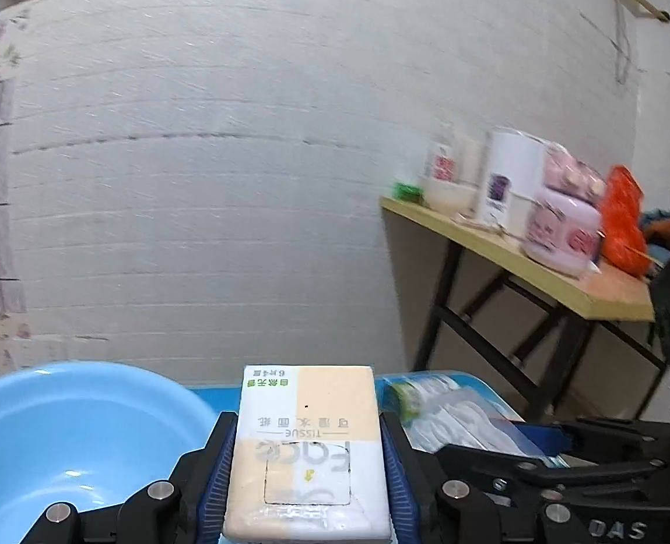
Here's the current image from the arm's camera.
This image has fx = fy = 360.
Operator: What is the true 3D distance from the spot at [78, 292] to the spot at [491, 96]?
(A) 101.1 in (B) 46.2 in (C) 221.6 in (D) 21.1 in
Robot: B
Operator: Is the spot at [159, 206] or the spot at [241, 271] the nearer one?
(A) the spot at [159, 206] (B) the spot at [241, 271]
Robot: A
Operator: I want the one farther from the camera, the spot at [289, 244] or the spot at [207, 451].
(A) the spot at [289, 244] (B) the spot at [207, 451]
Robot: A
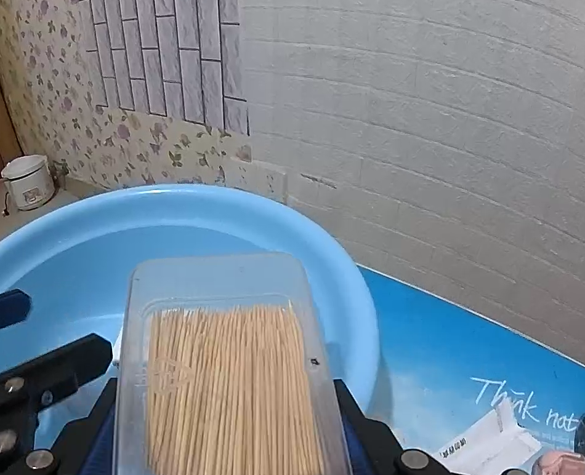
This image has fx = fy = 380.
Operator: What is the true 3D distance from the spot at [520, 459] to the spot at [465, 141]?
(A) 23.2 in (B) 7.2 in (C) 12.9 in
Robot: A
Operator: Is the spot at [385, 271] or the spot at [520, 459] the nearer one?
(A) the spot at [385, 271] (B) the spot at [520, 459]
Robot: B
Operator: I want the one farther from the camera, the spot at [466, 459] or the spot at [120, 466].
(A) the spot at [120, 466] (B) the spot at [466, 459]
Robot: B
